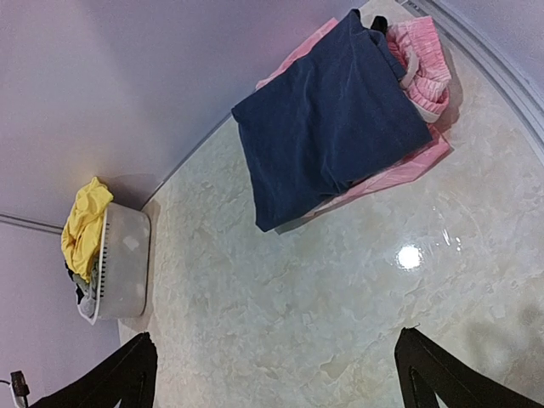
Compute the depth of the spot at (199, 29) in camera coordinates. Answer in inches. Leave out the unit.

16.9

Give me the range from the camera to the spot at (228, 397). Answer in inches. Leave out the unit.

17.2

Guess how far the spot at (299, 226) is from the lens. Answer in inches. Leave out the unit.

16.5

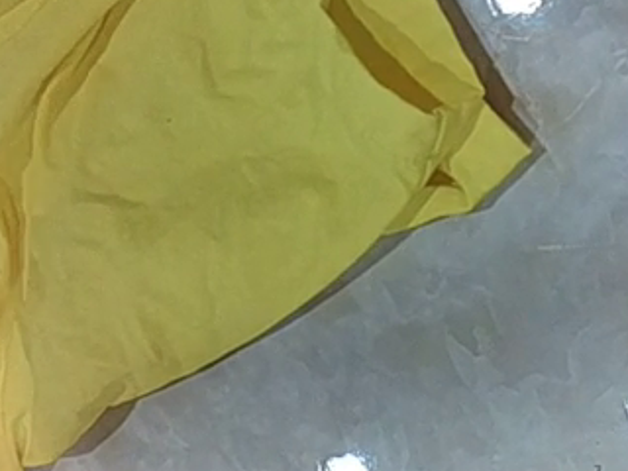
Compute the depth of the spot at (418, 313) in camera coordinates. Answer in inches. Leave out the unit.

10.4

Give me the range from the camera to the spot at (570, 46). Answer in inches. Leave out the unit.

8.2

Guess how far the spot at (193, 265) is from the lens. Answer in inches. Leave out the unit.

11.3

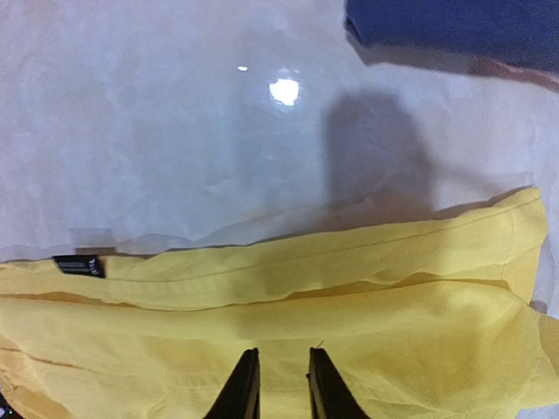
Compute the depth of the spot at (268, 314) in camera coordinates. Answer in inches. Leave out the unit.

5.0

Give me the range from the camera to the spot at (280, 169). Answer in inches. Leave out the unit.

4.8

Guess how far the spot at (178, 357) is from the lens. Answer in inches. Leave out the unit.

5.5

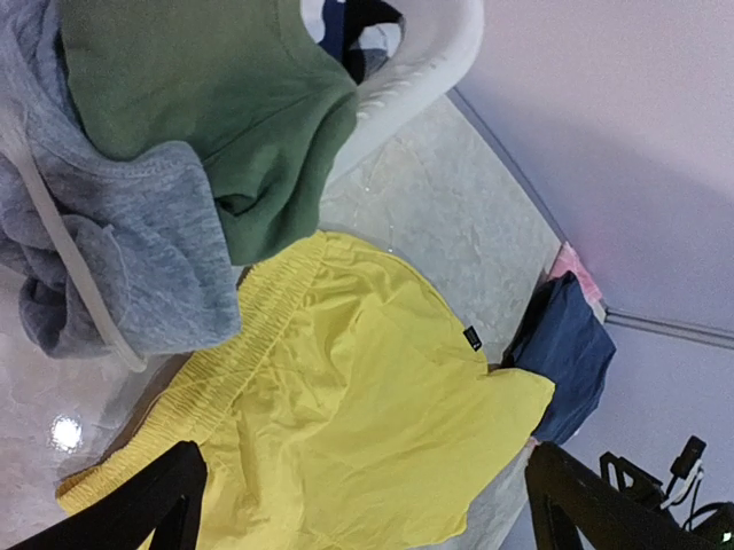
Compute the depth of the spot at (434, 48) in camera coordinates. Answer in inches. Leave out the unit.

8.2

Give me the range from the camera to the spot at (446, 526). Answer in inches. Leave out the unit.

19.4

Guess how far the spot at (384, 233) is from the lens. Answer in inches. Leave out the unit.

14.8

